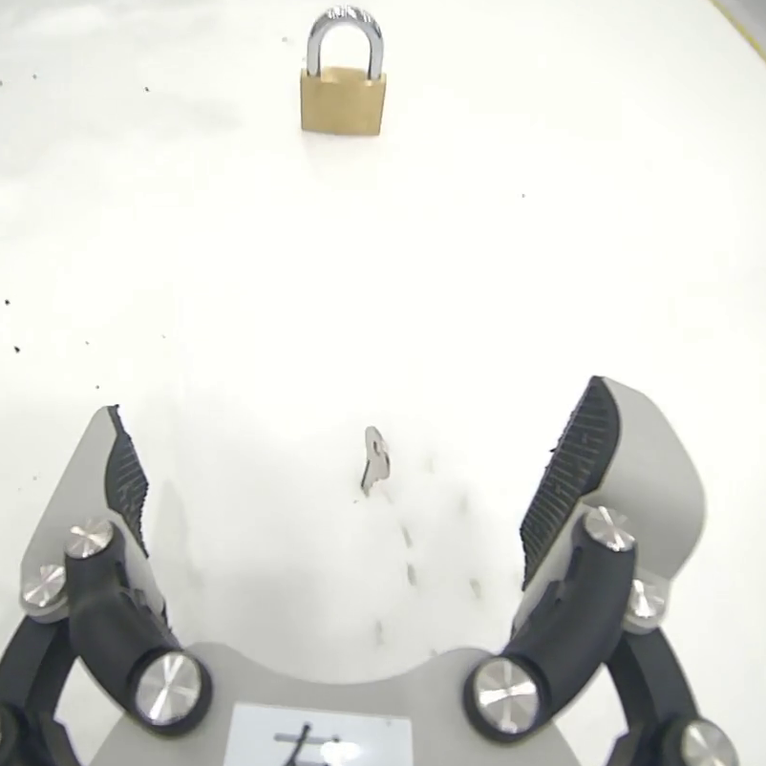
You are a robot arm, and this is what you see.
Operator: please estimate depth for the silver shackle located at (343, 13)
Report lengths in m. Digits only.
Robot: 0.206
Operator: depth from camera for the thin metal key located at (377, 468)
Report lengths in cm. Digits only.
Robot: 18.7
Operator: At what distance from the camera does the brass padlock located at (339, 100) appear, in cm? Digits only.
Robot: 24.1
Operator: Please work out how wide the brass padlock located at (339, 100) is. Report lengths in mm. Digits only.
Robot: 38
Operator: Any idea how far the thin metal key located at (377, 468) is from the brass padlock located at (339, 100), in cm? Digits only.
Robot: 19.3
